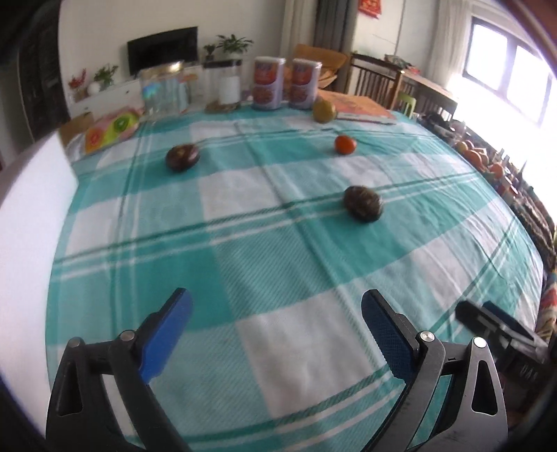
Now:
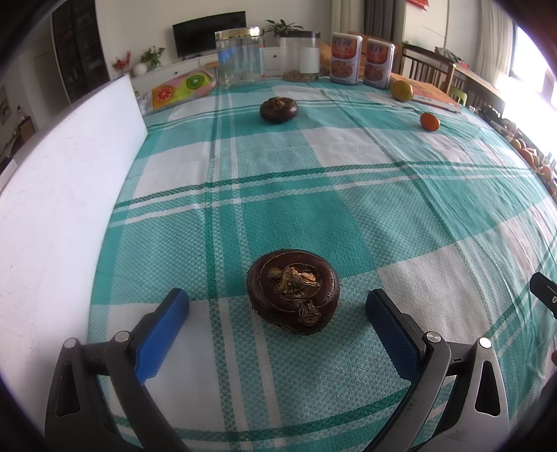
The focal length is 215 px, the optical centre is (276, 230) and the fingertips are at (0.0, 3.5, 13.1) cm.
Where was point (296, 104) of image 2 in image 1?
[198, 148]
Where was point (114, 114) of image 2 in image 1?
[45, 176]
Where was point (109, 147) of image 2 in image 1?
[43, 210]
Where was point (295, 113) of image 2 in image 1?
[196, 159]
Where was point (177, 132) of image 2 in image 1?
[100, 185]
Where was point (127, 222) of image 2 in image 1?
[62, 278]
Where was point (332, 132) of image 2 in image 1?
[227, 177]
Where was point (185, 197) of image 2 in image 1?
[99, 256]
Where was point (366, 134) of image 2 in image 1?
[262, 173]
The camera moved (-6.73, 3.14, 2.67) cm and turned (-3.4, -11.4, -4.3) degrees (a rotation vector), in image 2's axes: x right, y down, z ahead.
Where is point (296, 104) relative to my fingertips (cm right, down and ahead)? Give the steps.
In image 1: (198, 148)
Lens distortion: too large to triangulate
Depth ≈ 23.1 cm
Right of the camera ≈ 2.4 cm
Down from the camera ≈ -15.5 cm
Offset = (right, down, depth) − fingertips = (2.4, -15.5, 23.1) − (0.0, 3.5, 13.1) = (2.4, -19.0, 10.0) cm
Between the fingers? no
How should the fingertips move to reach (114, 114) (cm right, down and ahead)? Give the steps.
In image 1: (45, 176)
Lens distortion: too large to triangulate
Depth ≈ 15.5 cm
Right of the camera ≈ -17.2 cm
Down from the camera ≈ -12.4 cm
Offset = (right, down, depth) − fingertips = (-17.2, -12.4, 15.5) − (0.0, 3.5, 13.1) = (-17.2, -15.9, 2.4) cm
Between the fingers? no
